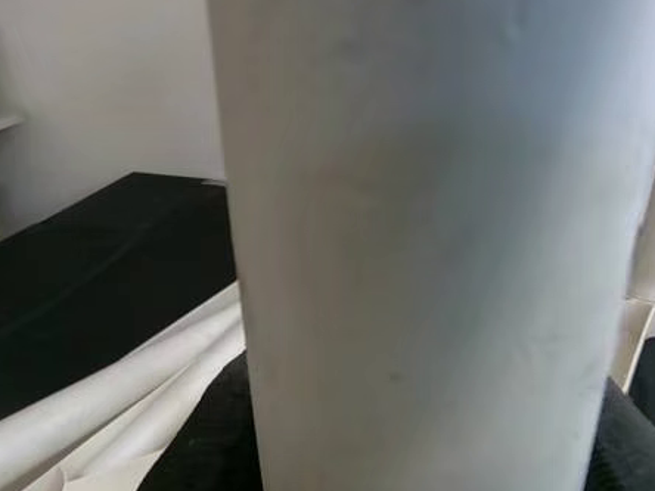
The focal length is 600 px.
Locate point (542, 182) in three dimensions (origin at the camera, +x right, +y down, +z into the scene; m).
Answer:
(0.018, -0.005, 0.049)

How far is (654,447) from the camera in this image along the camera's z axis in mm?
61

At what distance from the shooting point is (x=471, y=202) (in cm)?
4.8

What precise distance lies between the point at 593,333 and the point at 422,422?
0.058ft

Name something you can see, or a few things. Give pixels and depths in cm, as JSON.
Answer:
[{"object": "leg", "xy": [431, 255], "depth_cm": 5.0}]

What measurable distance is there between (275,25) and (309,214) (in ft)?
0.05

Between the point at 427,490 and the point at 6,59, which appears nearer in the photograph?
the point at 427,490

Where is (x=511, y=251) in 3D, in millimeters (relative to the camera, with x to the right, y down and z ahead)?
(15, 1, 50)

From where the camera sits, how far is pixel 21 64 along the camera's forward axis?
2.732ft

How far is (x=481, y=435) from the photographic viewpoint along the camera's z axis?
1.98 inches

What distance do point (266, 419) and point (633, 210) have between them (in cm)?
3.9

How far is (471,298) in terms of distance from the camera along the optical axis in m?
0.05

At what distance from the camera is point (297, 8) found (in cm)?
4.6

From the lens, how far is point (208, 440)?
6.5 cm

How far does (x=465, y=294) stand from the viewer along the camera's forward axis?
0.05 meters

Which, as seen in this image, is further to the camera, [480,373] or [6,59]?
[6,59]

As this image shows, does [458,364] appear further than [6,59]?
No
